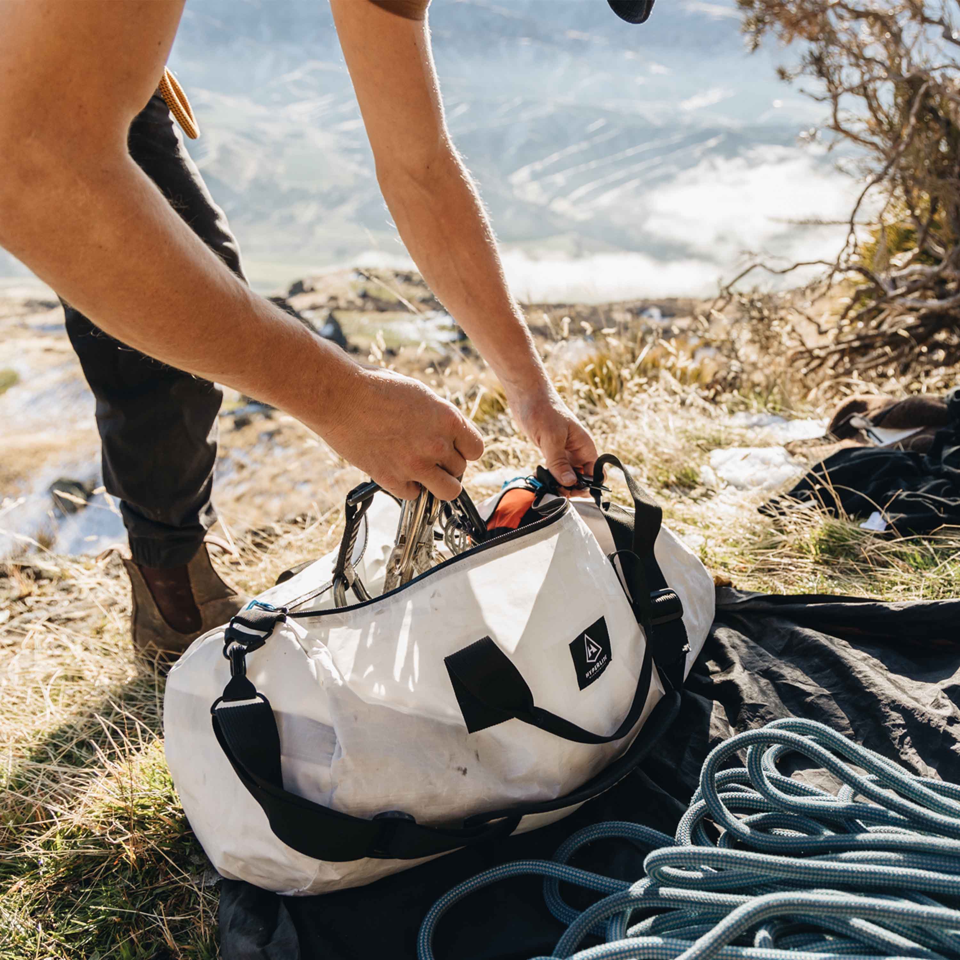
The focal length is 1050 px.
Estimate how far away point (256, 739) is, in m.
0.850
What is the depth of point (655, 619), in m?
1.006
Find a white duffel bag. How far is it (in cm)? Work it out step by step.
Position in the image: (432, 690)
Endpoints: (182, 798), (705, 571)
Apparent size = √((705 − 182)² + (798 − 571)²) = 570 px
Actual size ≈ 49.0 cm
Depth = focal length × actual size / apparent size = 1050 × 49.0 / 570 = 90.3 cm
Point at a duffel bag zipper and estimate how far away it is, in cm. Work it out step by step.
Position in the image: (443, 564)
Endpoints: (289, 616), (569, 507)
Apparent size = √((569 − 289)² + (616 − 507)²) = 300 px
Actual size ≈ 27.5 cm
Depth = focal length × actual size / apparent size = 1050 × 27.5 / 300 = 96.2 cm
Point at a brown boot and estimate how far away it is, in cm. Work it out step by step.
Position in the image: (178, 605)
Endpoints: (131, 628), (228, 584)
Apparent size = √((228 − 131)² + (628 − 584)²) = 107 px
Actual size ≈ 14.0 cm
Depth = focal length × actual size / apparent size = 1050 × 14.0 / 107 = 137.4 cm
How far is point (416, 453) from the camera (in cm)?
90.6
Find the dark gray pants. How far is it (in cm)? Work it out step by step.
Position in the image: (152, 390)
Endpoints: (152, 563), (163, 102)
Apparent size = √((163 − 152)² + (563 − 102)²) = 461 px
Actual size ≈ 56.7 cm
Depth = focal length × actual size / apparent size = 1050 × 56.7 / 461 = 129.1 cm
